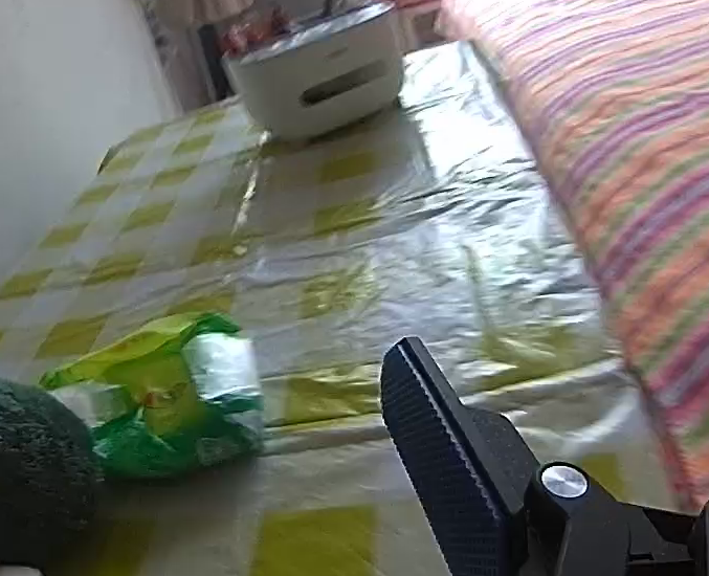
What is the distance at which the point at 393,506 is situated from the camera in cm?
28.5

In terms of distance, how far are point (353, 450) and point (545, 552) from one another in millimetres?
249

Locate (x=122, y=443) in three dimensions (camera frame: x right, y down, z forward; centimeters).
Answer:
(-11.5, 8.3, 31.1)

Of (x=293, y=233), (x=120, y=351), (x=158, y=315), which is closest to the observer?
(x=120, y=351)

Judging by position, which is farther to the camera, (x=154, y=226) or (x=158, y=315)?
(x=154, y=226)

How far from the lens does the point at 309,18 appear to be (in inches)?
30.15

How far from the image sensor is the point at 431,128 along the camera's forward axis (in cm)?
66.0

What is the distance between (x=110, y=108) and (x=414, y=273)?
1083 mm

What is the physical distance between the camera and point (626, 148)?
1.669ft

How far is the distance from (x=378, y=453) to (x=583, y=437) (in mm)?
101

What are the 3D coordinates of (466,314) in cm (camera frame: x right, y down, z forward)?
(6.9, 1.7, 39.2)

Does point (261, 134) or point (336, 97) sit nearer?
point (336, 97)

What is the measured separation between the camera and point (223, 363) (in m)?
0.350

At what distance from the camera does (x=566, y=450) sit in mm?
284

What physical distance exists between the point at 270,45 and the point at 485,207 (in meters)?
0.351

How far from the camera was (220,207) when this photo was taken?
24.99 inches

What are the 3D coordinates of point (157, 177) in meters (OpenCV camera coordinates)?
(-0.245, -0.137, 0.770)

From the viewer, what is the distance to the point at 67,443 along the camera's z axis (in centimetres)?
27.6

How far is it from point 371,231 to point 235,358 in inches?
7.63

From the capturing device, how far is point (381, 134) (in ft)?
2.246

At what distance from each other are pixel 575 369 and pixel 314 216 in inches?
11.90

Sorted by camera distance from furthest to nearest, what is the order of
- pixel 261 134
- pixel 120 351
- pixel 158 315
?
pixel 261 134
pixel 158 315
pixel 120 351

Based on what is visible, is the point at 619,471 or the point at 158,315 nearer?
the point at 619,471
